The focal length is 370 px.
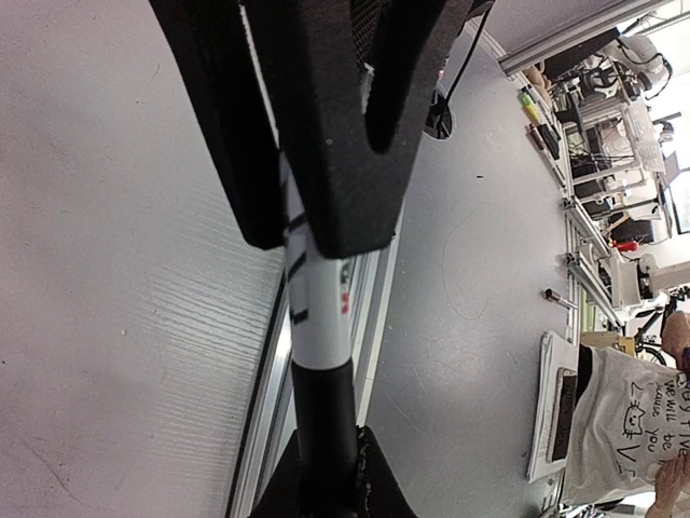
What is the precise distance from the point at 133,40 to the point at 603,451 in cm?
102.4

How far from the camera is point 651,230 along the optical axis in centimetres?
353.2

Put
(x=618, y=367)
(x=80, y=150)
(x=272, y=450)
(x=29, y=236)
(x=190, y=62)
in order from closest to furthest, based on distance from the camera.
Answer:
(x=190, y=62) < (x=29, y=236) < (x=80, y=150) < (x=272, y=450) < (x=618, y=367)

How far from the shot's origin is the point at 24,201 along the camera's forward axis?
166 mm

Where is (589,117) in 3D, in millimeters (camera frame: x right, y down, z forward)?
(1975, -1052, 2259)

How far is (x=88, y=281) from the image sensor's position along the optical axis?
7.28 inches

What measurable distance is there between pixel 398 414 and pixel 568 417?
416 millimetres

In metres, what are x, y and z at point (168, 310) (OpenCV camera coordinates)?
(-0.104, 0.036, 0.212)

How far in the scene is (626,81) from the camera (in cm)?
226.8

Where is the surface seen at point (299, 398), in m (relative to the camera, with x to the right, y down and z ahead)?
(-0.006, 0.026, 0.061)

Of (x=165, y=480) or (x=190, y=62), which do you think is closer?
(x=190, y=62)

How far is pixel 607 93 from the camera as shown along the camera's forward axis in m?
2.763

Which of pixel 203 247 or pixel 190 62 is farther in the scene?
pixel 203 247

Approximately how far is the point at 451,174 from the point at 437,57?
1.196ft

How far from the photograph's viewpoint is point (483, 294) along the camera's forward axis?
39.5cm

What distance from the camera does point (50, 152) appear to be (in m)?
0.179

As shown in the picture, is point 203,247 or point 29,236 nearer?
point 29,236

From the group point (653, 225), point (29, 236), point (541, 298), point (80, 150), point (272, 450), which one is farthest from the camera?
point (653, 225)

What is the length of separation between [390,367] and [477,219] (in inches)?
8.60

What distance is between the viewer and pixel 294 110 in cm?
4.0

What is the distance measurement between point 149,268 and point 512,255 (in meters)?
0.430

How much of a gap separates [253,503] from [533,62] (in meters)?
0.753

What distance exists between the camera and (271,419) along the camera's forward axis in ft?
0.742
